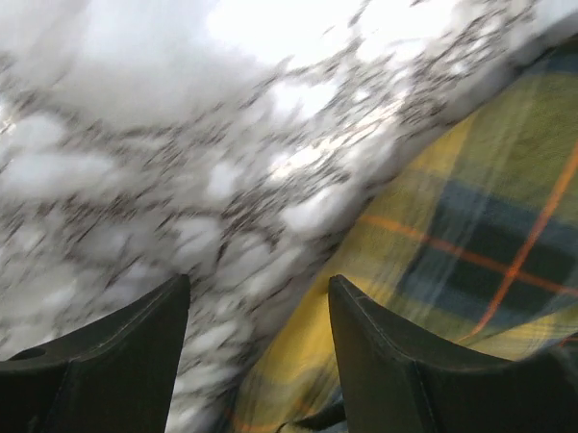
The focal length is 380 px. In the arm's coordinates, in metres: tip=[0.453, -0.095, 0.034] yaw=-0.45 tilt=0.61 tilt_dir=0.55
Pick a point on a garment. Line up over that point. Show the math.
Garment: at (465, 247)
Spot straight below the gripper: (246, 268)
Gap right in the picture ≈ 0.078 m
Gap up in the picture ≈ 0.014 m
Picture right, in the arm's axes = (cos(yaw), sin(yaw)) = (cos(-0.45), sin(-0.45)) = (0.900, -0.435)
Picture up, in the arm's axes = (-sin(yaw), cos(yaw)) = (0.435, 0.900)
Move = gap right * picture right + gap up * picture up = 0.078 * (0.900, -0.435) + 0.014 * (0.435, 0.900) = (0.076, -0.021) m
New position = tip + move = (0.453, -0.095) + (0.076, -0.021) = (0.529, -0.116) m
Distance to move = sqrt(0.076^2 + (-0.021)^2) = 0.079 m
Lined up before moving (within 0.02 m)? 0.079 >= 0.02, so no
